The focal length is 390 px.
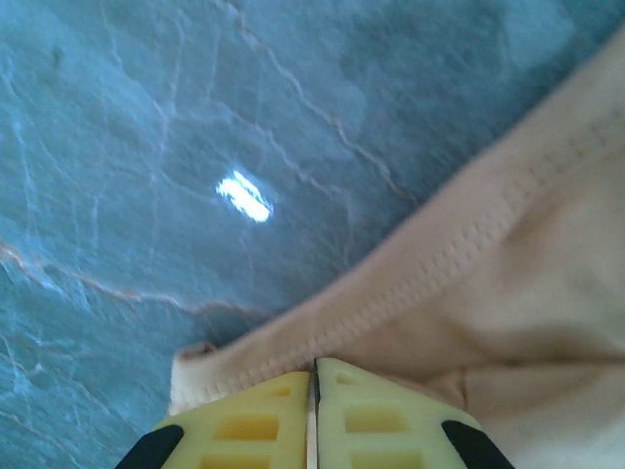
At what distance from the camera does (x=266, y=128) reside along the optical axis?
0.08 metres

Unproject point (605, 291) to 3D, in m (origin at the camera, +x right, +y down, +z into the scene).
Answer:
(0.053, 0.010, 0.070)

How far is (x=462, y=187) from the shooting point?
0.235 feet

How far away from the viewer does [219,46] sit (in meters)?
0.07

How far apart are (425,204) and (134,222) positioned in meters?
0.07

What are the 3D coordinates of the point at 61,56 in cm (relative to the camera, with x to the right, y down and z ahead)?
(-5.3, -3.7, 8.0)

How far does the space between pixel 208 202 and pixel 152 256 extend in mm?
23

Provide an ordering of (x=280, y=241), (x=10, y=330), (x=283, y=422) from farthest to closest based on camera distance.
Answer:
(x=10, y=330) → (x=280, y=241) → (x=283, y=422)

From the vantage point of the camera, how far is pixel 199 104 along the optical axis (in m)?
0.08

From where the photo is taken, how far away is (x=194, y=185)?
0.280 feet

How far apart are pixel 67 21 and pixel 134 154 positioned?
0.03 m

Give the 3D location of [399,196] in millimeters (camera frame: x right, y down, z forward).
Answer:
(17, -7, 77)

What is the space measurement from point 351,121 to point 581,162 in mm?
39

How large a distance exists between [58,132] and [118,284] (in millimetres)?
40

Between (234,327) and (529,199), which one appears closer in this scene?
(529,199)

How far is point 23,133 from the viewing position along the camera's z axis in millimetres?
90

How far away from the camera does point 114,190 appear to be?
0.296 feet

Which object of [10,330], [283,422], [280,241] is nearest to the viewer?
[283,422]

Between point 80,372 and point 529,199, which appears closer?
point 529,199

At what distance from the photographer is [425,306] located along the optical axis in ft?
0.25

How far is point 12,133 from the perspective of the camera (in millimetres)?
90

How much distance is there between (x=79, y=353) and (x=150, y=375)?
24mm

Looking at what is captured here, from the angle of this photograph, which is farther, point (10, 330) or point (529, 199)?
point (10, 330)
